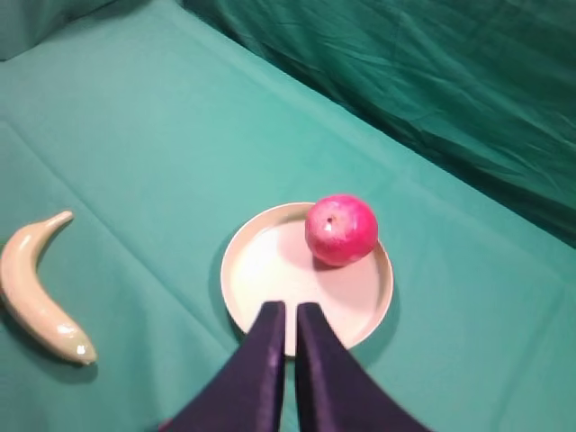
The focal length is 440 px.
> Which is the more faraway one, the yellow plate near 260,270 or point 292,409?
the yellow plate near 260,270
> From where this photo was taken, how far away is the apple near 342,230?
422 millimeters
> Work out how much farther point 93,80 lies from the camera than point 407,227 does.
137 millimeters
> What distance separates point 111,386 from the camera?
404 millimeters
